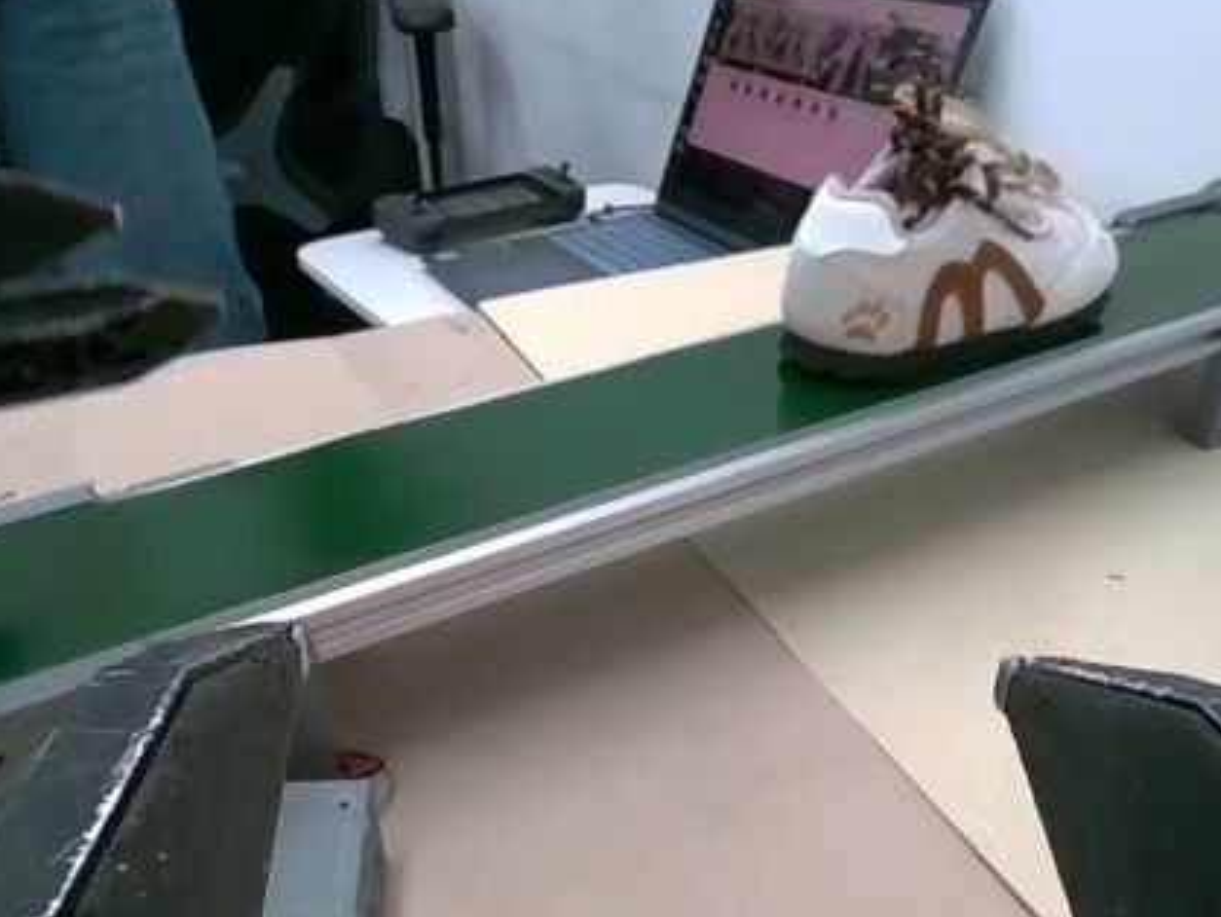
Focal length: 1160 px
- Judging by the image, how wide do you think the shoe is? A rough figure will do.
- 104 millimeters
